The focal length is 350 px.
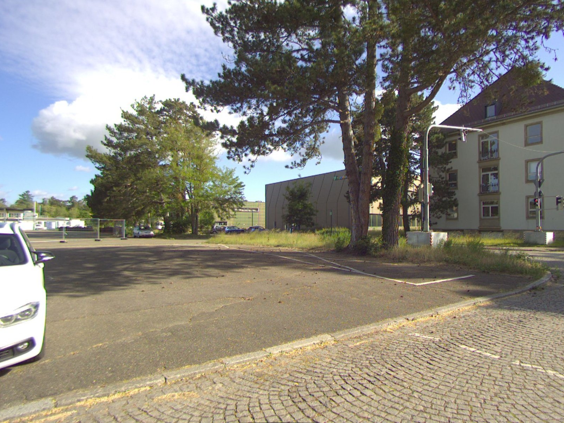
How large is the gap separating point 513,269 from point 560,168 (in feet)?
97.8

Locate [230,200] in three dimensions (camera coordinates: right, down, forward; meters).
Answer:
(-6.09, -1.28, 40.89)

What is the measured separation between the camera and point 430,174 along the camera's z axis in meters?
40.8

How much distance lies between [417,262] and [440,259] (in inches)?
41.1

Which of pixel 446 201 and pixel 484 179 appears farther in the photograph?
pixel 484 179

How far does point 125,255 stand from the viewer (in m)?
12.6

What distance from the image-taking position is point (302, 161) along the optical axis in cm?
2076

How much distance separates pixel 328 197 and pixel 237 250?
45728 mm

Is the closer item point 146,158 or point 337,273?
point 337,273

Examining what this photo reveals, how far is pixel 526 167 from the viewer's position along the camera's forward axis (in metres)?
34.8

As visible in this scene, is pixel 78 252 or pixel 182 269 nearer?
pixel 182 269

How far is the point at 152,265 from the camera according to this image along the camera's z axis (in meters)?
10.1

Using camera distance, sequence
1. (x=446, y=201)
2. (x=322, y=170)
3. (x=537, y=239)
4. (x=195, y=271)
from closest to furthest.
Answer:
(x=195, y=271) < (x=537, y=239) < (x=446, y=201) < (x=322, y=170)

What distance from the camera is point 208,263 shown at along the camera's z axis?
11.0 metres

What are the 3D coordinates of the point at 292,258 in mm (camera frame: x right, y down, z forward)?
(368, 1629, 12361)

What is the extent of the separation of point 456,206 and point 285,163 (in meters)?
28.0

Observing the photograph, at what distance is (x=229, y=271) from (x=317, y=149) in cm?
1304

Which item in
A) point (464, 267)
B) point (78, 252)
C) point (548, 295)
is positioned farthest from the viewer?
point (78, 252)

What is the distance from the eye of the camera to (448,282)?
847cm

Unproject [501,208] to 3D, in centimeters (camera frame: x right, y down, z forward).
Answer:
(2297, -35, 3641)

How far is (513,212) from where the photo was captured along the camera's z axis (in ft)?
116

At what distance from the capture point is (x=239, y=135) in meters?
12.8

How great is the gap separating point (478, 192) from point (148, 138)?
40.2m
